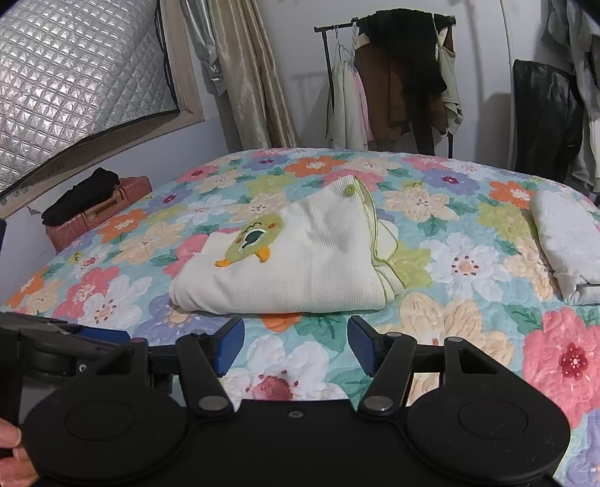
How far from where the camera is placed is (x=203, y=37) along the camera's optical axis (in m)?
1.200

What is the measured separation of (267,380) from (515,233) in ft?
1.539

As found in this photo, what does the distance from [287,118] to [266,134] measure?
0.751 feet

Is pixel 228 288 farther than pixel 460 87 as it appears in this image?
No

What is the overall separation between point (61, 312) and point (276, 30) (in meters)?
1.838

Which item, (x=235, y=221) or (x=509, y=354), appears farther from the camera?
(x=235, y=221)

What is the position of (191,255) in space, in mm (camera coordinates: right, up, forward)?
(-194, 6, 491)

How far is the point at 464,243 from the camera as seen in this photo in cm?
39.4

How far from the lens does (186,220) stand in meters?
0.625

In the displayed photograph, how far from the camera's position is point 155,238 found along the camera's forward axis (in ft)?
1.890

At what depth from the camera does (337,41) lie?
1036mm

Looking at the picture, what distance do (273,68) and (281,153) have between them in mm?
814

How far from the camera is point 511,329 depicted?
0.245 m

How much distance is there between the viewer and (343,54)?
104.2 centimetres

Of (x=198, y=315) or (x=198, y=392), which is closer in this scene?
(x=198, y=392)

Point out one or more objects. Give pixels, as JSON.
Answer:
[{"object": "quilted panel", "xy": [75, 75]}]

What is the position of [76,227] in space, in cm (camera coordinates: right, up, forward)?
(-72.1, 10.3, 70.2)

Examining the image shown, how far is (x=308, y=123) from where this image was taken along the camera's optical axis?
158.3cm
